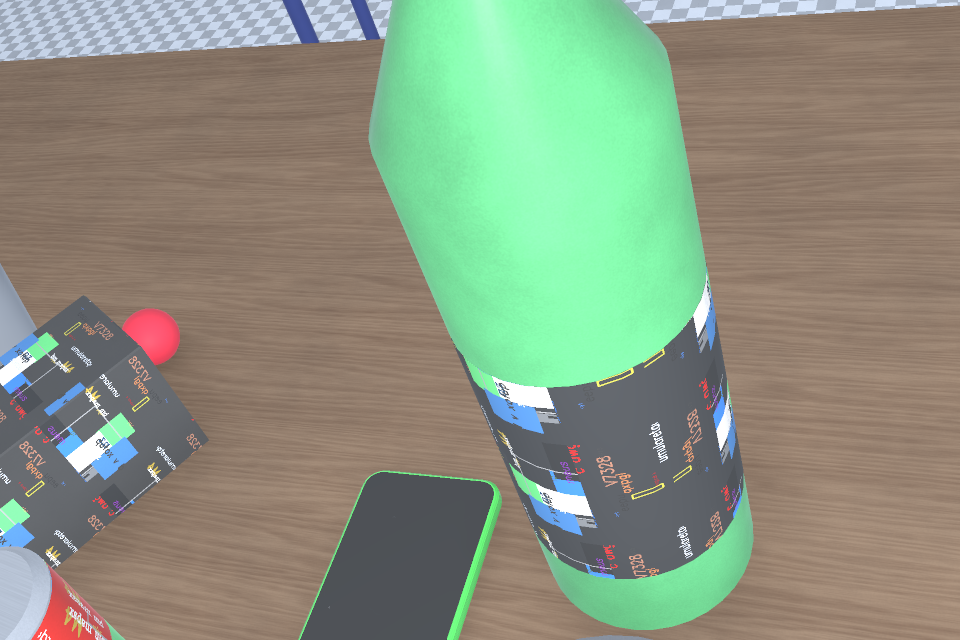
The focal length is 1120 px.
the ball at (154, 333) camera distance: 0.62 m
depth of the spot at (467, 521): 0.50 m
Euclidean distance the ball at (154, 333) to the spot at (404, 243): 0.15 m
proximity winner the spot at (642, 176) vs the spot at (404, 243): the spot at (642, 176)
measured depth of the spot at (30, 538): 0.54 m
depth of the spot at (615, 586): 0.43 m
